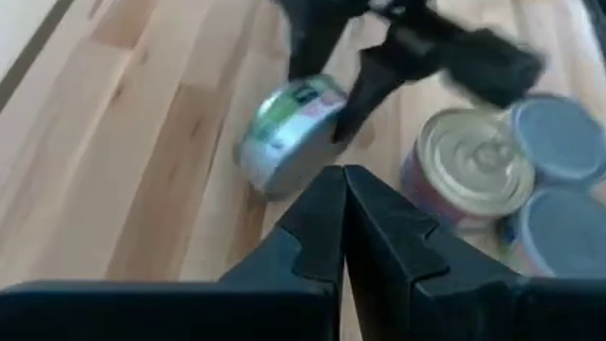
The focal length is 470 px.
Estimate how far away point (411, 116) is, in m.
0.404
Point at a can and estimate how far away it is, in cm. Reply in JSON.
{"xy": [467, 170], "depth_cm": 33.2}
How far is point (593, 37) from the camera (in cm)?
51.6
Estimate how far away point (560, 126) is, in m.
0.382
